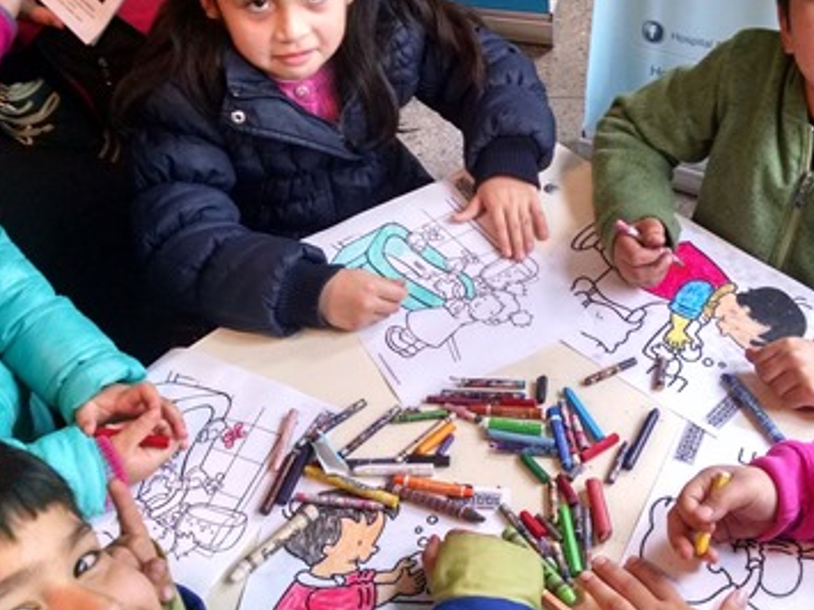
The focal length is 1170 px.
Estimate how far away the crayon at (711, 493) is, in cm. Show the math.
Endpoints: (722, 471), (697, 558)
Real size ≈ 7.6 cm
Size in pixels = √((722 - 697)² + (558 - 471)²) = 91 px
Depth = focal length × real size / size in pixels = 1170 × 7.6 / 91 = 97.7 cm
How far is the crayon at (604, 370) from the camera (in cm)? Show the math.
Endpoints: (578, 384), (637, 359)
Real size ≈ 6.4 cm
Size in pixels = √((637 - 578)² + (384 - 359)²) = 64 px
Depth = focal length × real size / size in pixels = 1170 × 6.4 / 64 = 117.0 cm
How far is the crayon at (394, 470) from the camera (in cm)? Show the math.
Endpoints: (351, 471), (435, 467)
Real size ≈ 7.9 cm
Size in pixels = √((435 - 351)² + (471 - 467)²) = 84 px
Depth = focal length × real size / size in pixels = 1170 × 7.9 / 84 = 110.0 cm
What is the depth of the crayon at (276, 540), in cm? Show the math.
Endpoints: (225, 583), (315, 504)
Real size ≈ 10.5 cm
Size in pixels = √((315 - 225)² + (583 - 504)²) = 120 px
Depth = focal length × real size / size in pixels = 1170 × 10.5 / 120 = 102.4 cm
